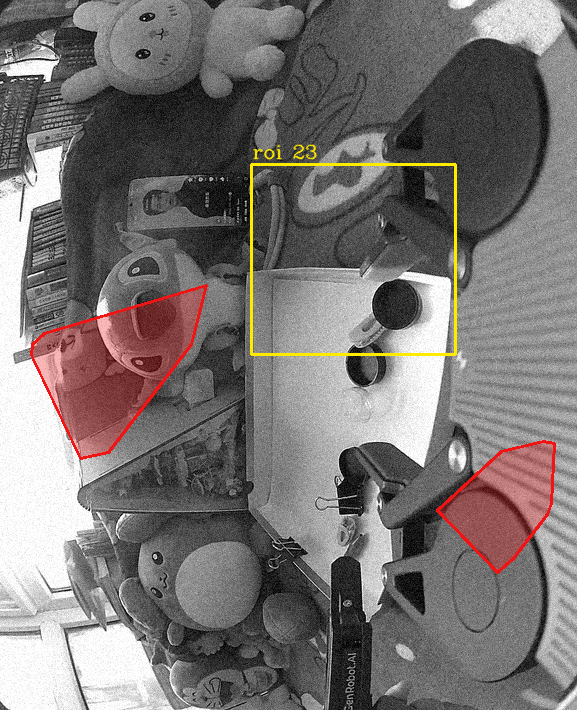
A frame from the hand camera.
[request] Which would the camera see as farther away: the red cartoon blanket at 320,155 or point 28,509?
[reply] Point 28,509
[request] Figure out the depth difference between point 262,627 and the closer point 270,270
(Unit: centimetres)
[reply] 8.3 centimetres
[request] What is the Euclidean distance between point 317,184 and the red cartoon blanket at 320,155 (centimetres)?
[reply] 3.0 centimetres
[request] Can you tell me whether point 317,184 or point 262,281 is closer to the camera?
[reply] Point 317,184
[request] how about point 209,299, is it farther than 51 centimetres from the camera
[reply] No
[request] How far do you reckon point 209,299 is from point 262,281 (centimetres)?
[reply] 6.1 centimetres
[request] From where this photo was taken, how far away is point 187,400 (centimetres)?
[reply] 39.2 centimetres
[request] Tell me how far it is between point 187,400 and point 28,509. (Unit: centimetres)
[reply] 59.7 centimetres
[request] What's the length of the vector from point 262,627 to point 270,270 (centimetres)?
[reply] 50.0 centimetres
